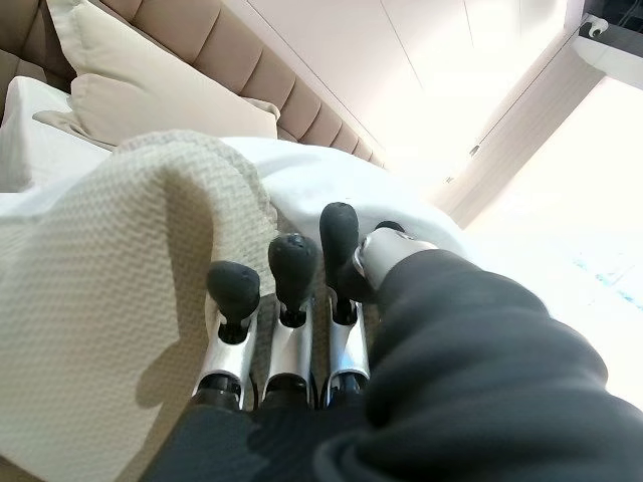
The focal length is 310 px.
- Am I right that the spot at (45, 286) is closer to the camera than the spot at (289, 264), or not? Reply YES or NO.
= NO
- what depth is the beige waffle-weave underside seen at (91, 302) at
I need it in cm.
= 11
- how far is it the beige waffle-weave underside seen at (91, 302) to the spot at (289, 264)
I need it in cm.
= 8
